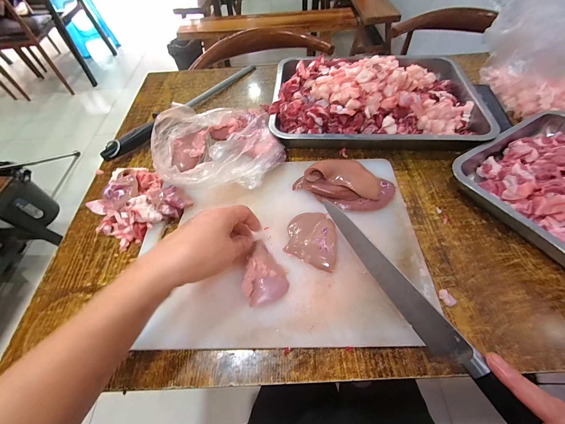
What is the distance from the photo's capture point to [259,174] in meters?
0.404

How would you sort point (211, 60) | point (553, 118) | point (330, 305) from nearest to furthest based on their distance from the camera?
point (330, 305), point (553, 118), point (211, 60)

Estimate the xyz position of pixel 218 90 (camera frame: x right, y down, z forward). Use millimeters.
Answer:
(-153, -291, 609)

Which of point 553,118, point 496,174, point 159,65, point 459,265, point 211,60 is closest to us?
point 459,265

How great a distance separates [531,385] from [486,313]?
0.413 feet

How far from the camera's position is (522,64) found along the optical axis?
18.71 inches

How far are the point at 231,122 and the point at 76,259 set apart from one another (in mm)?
338

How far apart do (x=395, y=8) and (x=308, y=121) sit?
75.86 inches

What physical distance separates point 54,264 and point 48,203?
4.423 ft

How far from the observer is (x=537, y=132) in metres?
0.465

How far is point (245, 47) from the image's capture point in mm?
776

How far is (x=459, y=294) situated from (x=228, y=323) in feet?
0.954

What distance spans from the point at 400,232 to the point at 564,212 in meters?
0.198

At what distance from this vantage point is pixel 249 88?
2.023 ft

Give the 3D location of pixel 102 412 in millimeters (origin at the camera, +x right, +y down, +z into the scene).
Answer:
(-625, 697, 883)

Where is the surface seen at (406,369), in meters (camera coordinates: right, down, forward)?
(0.136, 0.174, 0.279)

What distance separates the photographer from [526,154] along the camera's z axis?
40.6 centimetres

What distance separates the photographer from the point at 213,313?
12.10 inches

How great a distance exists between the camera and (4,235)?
1128mm

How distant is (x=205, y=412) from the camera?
0.885m

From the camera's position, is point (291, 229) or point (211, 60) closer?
point (291, 229)

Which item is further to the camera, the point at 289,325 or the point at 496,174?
the point at 496,174

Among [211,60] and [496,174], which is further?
[211,60]
